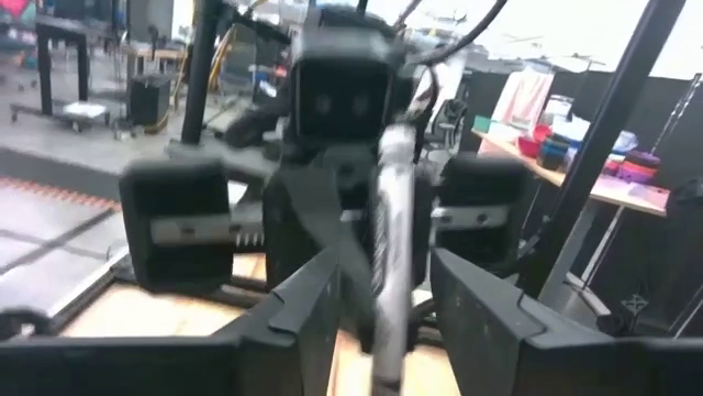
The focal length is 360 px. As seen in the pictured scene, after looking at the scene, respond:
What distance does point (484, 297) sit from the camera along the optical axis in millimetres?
73

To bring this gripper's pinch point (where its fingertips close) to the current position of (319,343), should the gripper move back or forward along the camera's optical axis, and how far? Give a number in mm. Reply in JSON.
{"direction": "back", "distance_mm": 36}

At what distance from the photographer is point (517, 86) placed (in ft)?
12.192

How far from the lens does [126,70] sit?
4215 millimetres

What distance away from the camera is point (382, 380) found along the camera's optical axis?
90mm

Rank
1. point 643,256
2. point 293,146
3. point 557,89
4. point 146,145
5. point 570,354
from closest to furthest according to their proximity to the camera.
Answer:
point 570,354 < point 293,146 < point 643,256 < point 557,89 < point 146,145

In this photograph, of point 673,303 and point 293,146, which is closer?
point 293,146

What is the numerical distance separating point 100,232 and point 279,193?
2.542 meters

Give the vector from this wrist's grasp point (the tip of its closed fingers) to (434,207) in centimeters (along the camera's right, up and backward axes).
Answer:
(3.1, 1.6, -7.5)

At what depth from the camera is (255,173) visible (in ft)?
3.020

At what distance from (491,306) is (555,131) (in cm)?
266.4

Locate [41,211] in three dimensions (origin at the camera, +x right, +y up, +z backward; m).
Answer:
(-1.967, -0.065, -2.206)

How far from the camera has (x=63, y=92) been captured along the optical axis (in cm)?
397.8

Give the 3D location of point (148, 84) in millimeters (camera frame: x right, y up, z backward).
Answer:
(-2246, 1277, -3847)

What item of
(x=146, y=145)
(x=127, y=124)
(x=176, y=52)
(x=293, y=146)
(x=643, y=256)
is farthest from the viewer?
(x=176, y=52)

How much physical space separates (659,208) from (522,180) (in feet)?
7.565

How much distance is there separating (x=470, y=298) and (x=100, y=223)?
8.948 ft

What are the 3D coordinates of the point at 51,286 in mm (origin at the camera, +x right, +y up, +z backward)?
(-1456, -408, -1686)

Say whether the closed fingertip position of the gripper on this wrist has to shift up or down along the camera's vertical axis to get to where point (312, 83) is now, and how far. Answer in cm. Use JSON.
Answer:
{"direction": "up", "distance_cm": 7.3}

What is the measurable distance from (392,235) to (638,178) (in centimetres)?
256.4

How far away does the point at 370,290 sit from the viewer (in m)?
0.102

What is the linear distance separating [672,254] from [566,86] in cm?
173.1

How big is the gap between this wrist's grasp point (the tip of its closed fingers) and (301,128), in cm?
9.4

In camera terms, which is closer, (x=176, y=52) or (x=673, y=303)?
(x=673, y=303)

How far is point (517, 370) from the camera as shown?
0.061 m

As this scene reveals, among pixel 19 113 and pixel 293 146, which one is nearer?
pixel 293 146

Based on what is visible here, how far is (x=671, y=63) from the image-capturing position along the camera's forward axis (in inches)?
97.44
